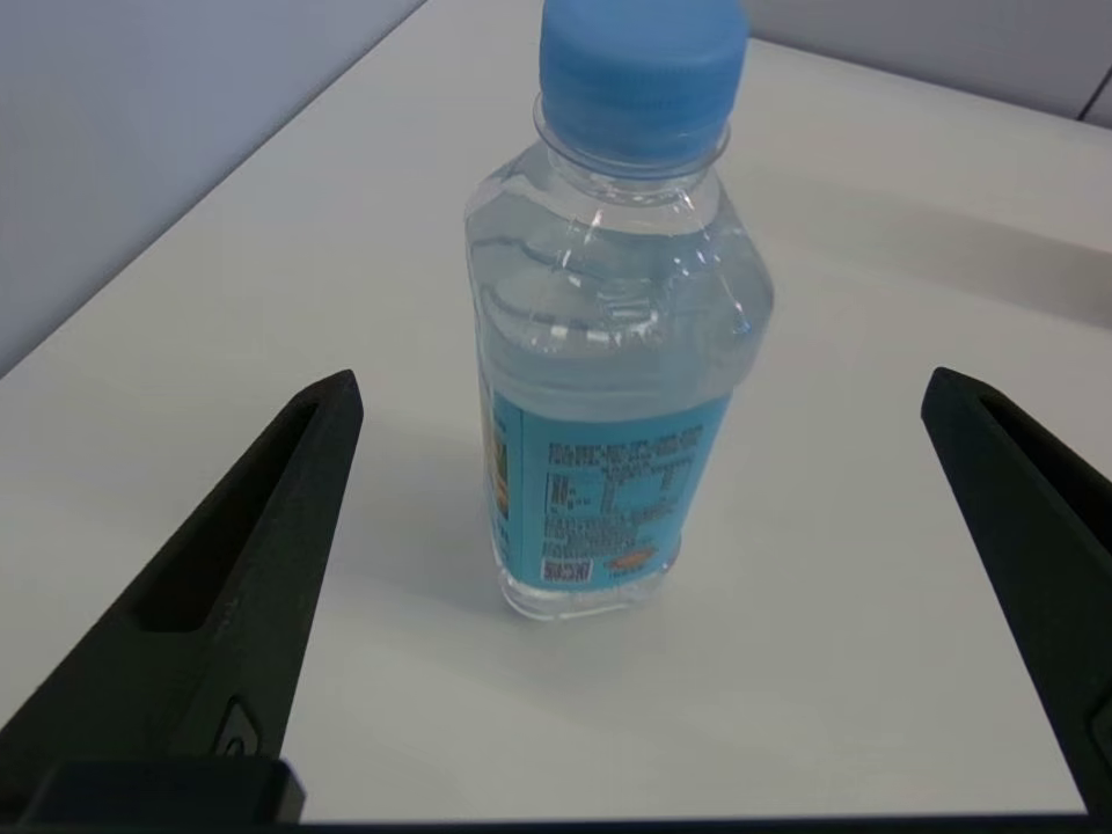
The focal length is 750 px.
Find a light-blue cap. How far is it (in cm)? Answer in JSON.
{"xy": [638, 56], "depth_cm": 10.6}
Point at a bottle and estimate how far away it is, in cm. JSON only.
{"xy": [613, 258], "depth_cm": 13.0}
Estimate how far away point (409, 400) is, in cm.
28.0
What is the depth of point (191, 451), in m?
0.259
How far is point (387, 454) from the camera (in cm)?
26.5
